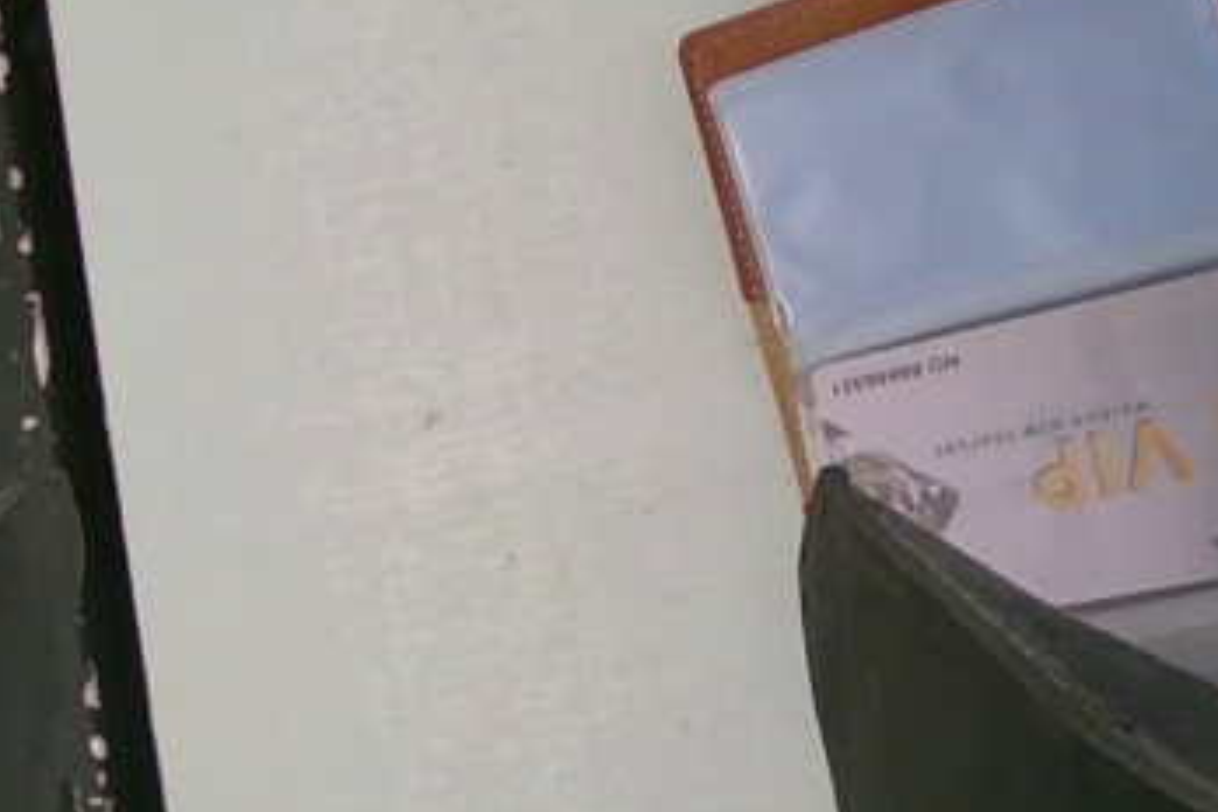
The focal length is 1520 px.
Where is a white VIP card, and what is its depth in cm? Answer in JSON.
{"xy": [1100, 442], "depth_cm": 27.6}
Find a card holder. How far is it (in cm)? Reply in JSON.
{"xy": [999, 152], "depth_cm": 28.8}
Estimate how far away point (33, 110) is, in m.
0.402
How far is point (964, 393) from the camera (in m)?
0.288
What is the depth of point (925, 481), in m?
0.288
